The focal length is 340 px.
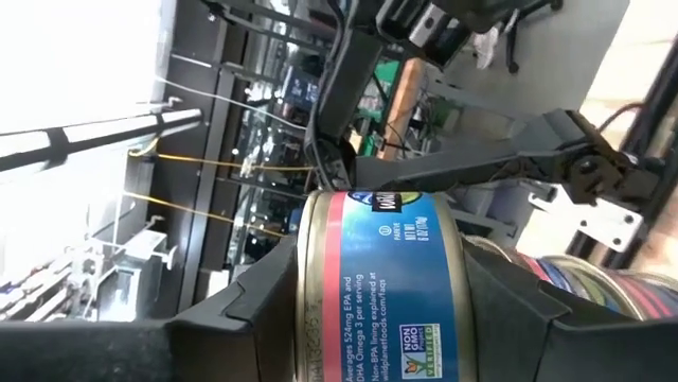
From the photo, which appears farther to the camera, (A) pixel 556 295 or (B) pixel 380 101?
(B) pixel 380 101

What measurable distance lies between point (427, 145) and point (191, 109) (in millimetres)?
2616

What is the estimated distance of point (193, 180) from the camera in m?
4.013

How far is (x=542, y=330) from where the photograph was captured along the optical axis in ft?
0.201

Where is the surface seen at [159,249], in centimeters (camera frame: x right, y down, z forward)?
(-212.0, 63.9, 395.5)

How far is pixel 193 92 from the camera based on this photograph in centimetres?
376.1

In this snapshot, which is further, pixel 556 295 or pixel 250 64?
pixel 250 64

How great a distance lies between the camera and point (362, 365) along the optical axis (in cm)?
8.3

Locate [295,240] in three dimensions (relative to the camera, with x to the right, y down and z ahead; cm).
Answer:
(-1.4, 1.3, 10.2)

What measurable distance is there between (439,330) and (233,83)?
4.225m

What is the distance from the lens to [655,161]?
15.58 inches

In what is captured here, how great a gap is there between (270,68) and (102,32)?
5.251ft

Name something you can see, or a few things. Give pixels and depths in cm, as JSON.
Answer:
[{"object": "tin can", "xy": [376, 287], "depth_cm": 8.6}]

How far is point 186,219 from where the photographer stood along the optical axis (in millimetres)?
4092

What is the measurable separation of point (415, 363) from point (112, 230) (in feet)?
13.789

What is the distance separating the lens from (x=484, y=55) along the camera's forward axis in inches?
91.16

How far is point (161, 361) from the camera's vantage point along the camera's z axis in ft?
0.120

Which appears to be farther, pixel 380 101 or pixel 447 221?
pixel 380 101
